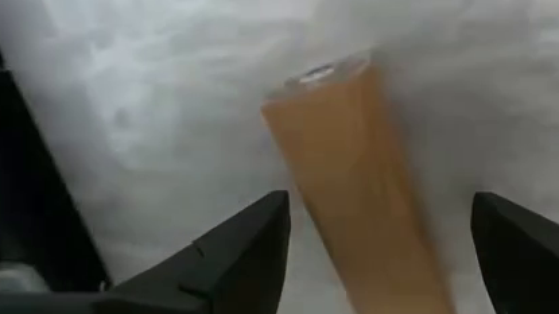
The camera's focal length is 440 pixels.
From the camera, how far is the spot at pixel (261, 227)?
A) 8.6 cm B) 17.1 cm
Answer: A
Looking at this photo, what's the depth of the brown block @ (357, 216)?
A) 10.0 cm B) 6.1 cm
Answer: A
What's the camera depth reading for the spot at pixel (412, 208)?
A) 3.5 cm B) 10.1 cm C) 17.2 cm D) 5.9 cm
Answer: B
What depth does the camera see the spot at pixel (292, 112) at?
A) 9.3 cm B) 14.9 cm
Answer: A
Where along the depth axis is the spot at pixel (264, 35), counting from the camera?
A) 4.4 cm B) 6.8 cm C) 10.3 cm
Answer: C
I want to know how far the brown block @ (357, 216) is from the spot at pixel (412, 208).
Answer: 1.4 cm
Depth reading at the spot at pixel (280, 117)?
A) 17.5 cm B) 9.5 cm C) 5.1 cm
Answer: B
